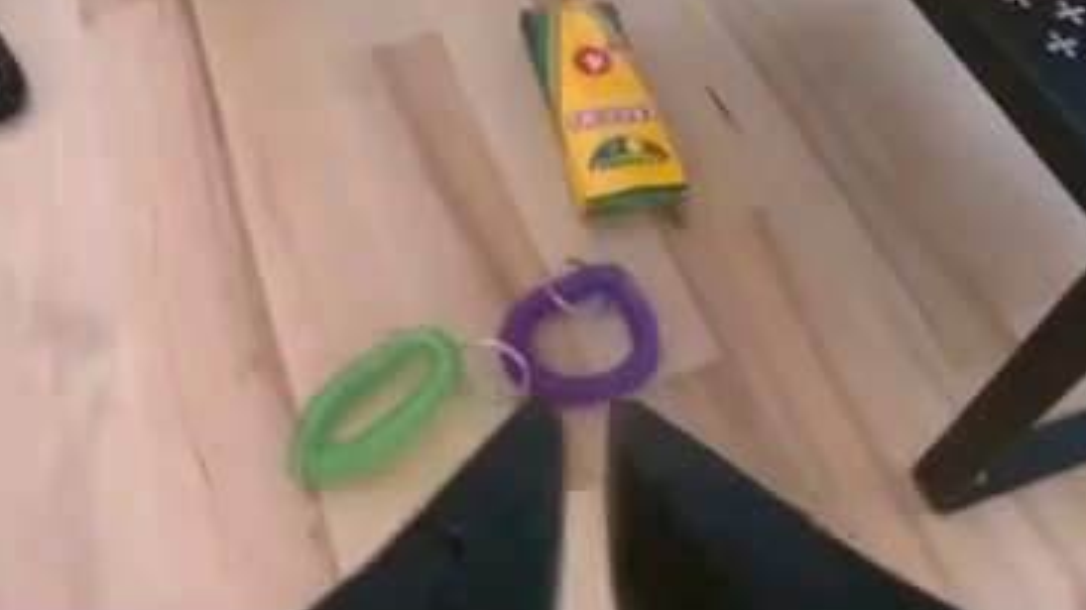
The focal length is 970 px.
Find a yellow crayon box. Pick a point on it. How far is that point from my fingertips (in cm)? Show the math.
Where the fingertips would meet: at (600, 434), depth ≈ 10.9 cm
Yellow crayon box: at (617, 144), depth ≈ 34.3 cm
Ahead = object depth − fingertip depth = 34.3 − 10.9 = 23.4 cm
Right of the fingertips ≈ 2.9 cm
Down from the fingertips ≈ -6.3 cm
Total distance = √(ahead² + right² + down²) = √(23.4² + 2.9² + (-6.3)²) = 24.4 cm
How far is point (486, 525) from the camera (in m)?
0.07
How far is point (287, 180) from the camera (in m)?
0.35
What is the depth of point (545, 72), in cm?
37.1
